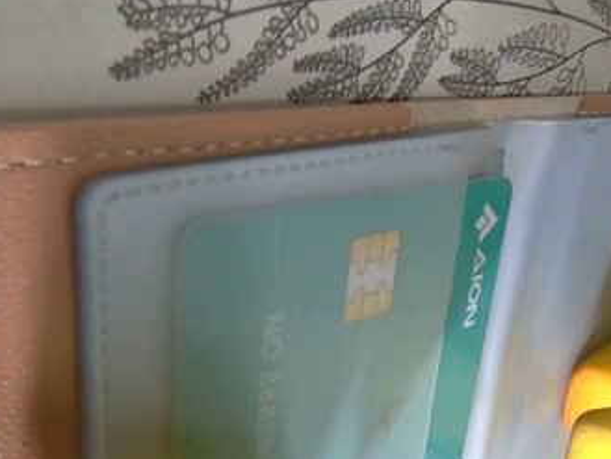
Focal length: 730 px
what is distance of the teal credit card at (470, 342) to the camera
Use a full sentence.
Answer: The distance between the lens and the teal credit card at (470, 342) is 113mm.
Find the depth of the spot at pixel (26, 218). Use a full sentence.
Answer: The spot at pixel (26, 218) has a depth from the camera of 65mm.
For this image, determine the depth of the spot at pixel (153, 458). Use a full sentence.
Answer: The camera is separated from the spot at pixel (153, 458) by 77mm.
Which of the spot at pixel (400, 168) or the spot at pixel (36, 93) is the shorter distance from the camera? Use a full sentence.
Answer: Checking the spot at pixel (400, 168) against the spot at pixel (36, 93), the one with less depth is the spot at pixel (36, 93).
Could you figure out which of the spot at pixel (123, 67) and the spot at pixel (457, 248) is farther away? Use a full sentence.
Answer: Between the spot at pixel (123, 67) and the spot at pixel (457, 248), the more distant from the lens is the spot at pixel (457, 248).
